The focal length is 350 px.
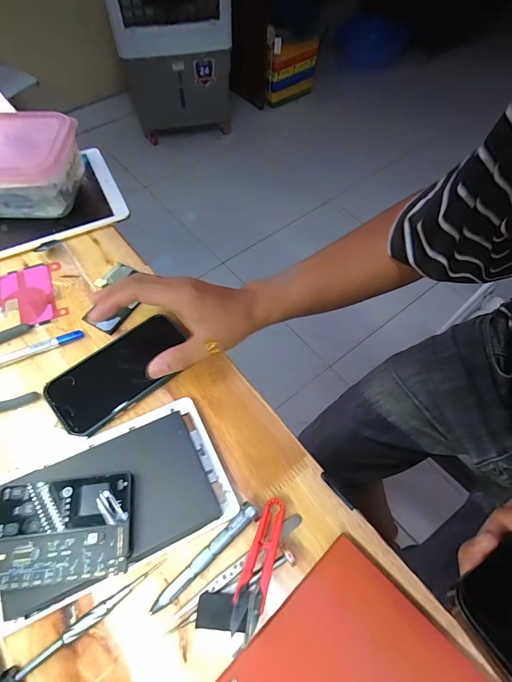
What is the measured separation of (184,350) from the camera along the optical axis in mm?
318

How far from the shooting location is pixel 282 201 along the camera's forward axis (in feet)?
5.992

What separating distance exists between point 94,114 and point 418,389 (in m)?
1.646

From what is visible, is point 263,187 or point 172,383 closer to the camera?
point 172,383

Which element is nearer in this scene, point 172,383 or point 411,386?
point 172,383

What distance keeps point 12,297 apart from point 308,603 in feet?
1.451

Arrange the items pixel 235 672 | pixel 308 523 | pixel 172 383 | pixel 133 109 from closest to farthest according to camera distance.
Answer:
pixel 235 672, pixel 308 523, pixel 172 383, pixel 133 109

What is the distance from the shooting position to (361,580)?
0.264m

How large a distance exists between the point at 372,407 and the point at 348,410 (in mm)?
41

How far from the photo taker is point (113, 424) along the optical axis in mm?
326

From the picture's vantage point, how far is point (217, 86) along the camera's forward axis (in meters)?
1.488

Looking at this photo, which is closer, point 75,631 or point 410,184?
point 75,631

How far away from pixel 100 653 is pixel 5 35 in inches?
68.90

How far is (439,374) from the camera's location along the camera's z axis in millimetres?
502

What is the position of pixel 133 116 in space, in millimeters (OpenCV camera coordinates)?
(-516, -927, 1519)

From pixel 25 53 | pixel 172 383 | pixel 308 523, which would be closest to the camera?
pixel 308 523

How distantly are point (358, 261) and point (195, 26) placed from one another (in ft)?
4.384

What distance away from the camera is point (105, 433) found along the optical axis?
0.320 m

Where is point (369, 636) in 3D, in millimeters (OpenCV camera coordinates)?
(86, 227, 250)

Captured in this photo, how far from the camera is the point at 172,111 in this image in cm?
150.1

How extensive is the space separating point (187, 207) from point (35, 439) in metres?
1.452

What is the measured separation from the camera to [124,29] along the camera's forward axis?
122.7 centimetres

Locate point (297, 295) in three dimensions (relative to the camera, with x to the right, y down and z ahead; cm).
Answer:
(4.2, -4.4, 36.6)
